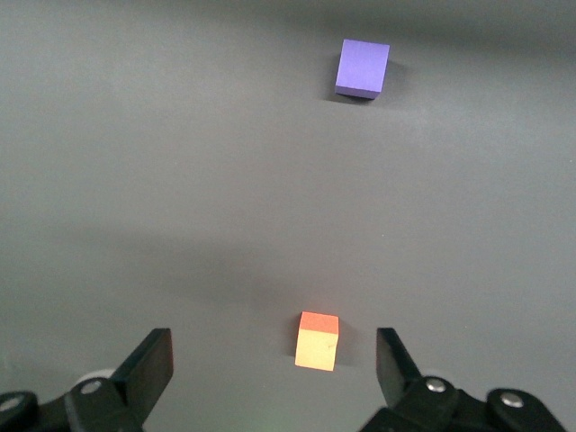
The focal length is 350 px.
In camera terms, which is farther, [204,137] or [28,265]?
[28,265]

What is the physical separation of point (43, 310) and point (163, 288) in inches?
9.48

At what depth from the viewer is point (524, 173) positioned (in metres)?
0.505

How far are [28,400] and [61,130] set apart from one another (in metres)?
0.598

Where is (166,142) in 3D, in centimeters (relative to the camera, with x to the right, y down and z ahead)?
(-20.0, -12.0, 55.9)

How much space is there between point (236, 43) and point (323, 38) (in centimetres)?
13.1

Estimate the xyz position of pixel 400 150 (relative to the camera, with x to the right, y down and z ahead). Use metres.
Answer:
(0.164, -0.100, 0.521)

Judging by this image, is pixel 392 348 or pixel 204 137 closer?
pixel 392 348

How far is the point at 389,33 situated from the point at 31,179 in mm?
631

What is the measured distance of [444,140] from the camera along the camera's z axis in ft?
1.678

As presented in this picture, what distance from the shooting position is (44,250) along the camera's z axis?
0.614 meters

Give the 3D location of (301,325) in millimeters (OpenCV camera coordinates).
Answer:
(18, 166, 536)

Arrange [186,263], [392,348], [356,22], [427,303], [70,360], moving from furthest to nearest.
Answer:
1. [70,360]
2. [186,263]
3. [427,303]
4. [356,22]
5. [392,348]

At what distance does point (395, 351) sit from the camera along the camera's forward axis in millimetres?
127

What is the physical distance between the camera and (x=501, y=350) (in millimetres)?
549

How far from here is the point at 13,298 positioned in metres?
0.636

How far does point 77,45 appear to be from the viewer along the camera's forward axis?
55.2 cm

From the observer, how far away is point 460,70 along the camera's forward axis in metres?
0.494

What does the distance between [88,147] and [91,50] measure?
0.499 feet

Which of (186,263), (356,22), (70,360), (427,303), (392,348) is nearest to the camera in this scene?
(392,348)

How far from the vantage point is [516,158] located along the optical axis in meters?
0.504

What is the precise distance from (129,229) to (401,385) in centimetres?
57.0

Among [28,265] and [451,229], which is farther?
[28,265]
